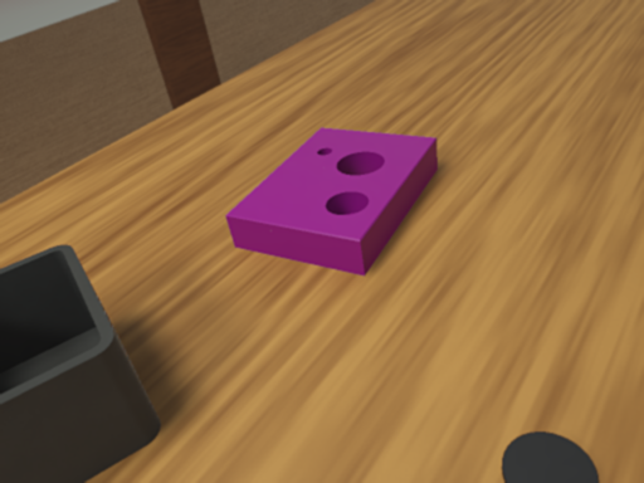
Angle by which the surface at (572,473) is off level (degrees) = 0
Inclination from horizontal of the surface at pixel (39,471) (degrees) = 90
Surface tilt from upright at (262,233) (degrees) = 0
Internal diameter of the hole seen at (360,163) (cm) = 2.3
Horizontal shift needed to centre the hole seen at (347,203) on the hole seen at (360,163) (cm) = 3.5
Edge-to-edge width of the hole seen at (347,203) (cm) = 1.9
